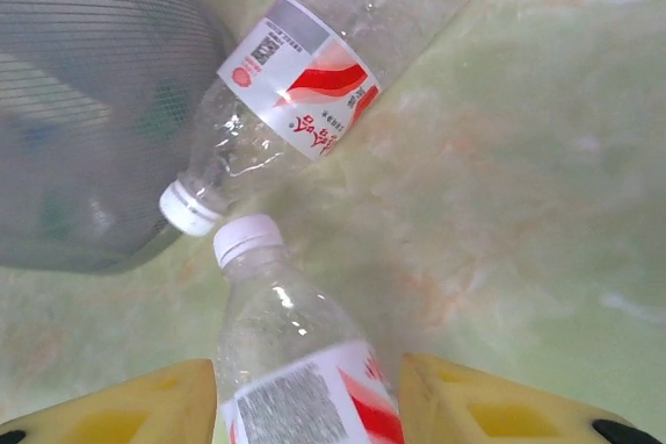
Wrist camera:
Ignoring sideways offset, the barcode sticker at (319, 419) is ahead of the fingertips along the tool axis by 0.033 metres.
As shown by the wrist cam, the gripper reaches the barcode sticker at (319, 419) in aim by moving down.
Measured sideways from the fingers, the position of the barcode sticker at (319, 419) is 0.005 metres to the right.
